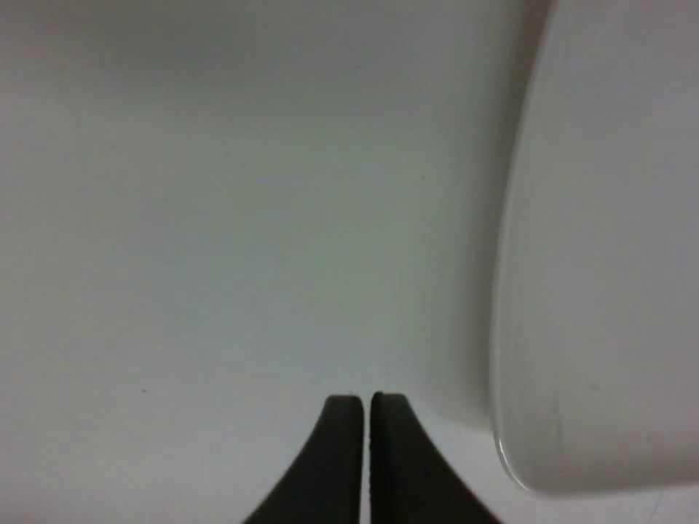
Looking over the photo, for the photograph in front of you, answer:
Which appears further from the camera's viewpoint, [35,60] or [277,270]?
[277,270]

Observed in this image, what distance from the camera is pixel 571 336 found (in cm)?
25.7

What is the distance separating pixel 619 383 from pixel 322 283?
0.457 feet

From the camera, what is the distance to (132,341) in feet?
0.641

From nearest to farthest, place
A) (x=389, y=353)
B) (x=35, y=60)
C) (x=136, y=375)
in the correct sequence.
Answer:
1. (x=35, y=60)
2. (x=136, y=375)
3. (x=389, y=353)

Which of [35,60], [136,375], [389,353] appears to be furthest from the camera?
[389,353]

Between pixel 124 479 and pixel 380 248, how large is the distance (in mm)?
109

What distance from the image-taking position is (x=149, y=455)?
20.5 centimetres

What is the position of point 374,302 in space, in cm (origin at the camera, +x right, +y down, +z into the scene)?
(0.9, 1.4, 22.4)

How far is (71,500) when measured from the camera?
0.650ft

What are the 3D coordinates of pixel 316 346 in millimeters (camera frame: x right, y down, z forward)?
(-11, 28, 219)

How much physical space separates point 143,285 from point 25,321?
0.033 m

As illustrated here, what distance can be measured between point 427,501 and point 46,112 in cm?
14.8

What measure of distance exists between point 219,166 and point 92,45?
46 millimetres

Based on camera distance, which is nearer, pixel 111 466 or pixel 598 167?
pixel 111 466

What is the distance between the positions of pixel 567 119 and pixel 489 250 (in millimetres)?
54

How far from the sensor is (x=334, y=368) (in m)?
0.223

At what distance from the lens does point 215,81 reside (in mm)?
190

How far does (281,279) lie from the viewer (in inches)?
8.25

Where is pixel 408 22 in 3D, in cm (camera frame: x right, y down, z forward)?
(1.8, -7.5, 20.8)

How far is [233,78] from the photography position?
7.54 inches

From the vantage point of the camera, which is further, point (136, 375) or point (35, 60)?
point (136, 375)

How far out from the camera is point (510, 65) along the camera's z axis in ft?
0.736
